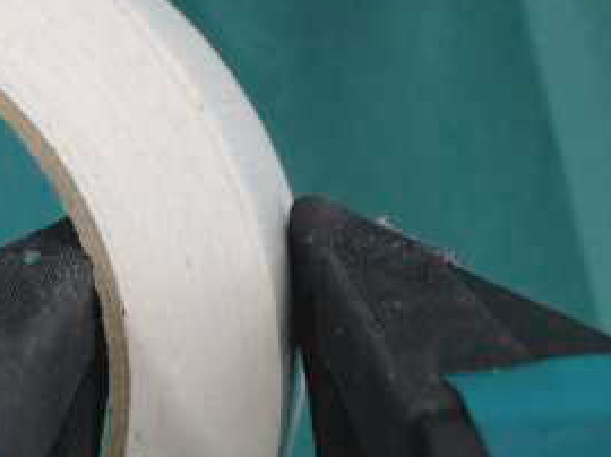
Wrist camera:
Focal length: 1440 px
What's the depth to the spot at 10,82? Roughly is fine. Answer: Looks like 0.13 m.
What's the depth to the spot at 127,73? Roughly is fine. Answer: Looks like 0.13 m.
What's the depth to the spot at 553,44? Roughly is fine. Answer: Looks like 0.33 m.
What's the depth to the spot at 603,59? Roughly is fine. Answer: Looks like 0.33 m.
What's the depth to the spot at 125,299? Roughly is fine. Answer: Looks like 0.13 m.
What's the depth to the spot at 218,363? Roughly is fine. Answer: Looks like 0.13 m.
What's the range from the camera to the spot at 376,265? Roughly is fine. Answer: Somewhere near 0.12 m.
